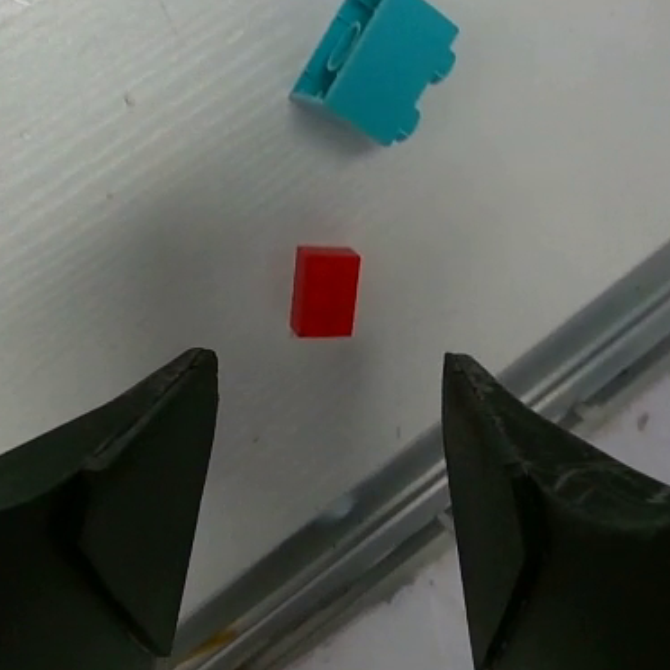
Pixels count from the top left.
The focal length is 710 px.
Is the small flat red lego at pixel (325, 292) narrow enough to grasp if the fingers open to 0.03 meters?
yes
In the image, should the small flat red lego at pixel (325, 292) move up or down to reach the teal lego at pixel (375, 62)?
up
